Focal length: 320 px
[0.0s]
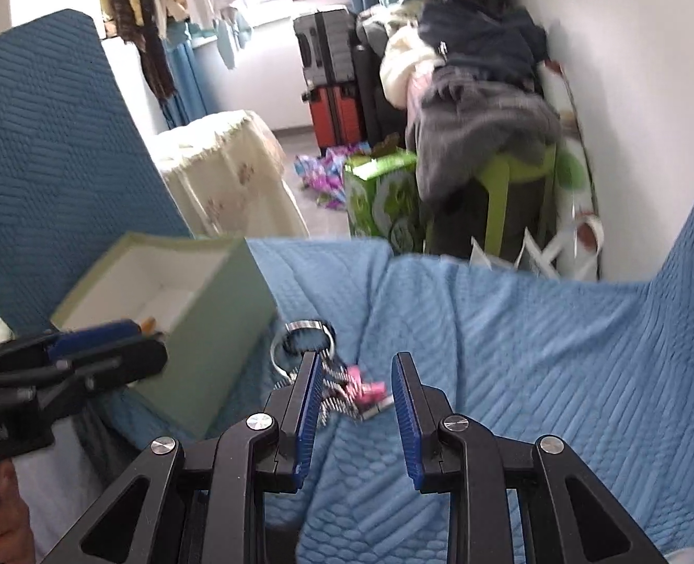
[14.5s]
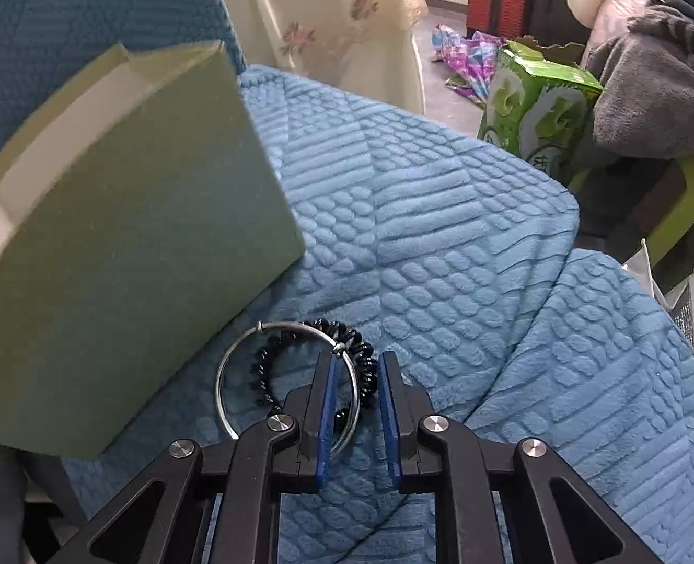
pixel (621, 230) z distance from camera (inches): 22.0
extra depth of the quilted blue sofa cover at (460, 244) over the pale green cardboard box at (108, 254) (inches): 3.1
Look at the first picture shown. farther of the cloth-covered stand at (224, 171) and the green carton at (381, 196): green carton
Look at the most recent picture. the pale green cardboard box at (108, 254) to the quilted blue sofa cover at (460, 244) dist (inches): 5.9
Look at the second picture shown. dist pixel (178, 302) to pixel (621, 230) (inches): 34.0
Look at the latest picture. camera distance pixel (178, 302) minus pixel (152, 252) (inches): 0.9
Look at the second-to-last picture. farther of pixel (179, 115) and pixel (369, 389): pixel (179, 115)
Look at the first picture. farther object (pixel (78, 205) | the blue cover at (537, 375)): pixel (78, 205)
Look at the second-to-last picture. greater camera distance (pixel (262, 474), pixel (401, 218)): pixel (401, 218)
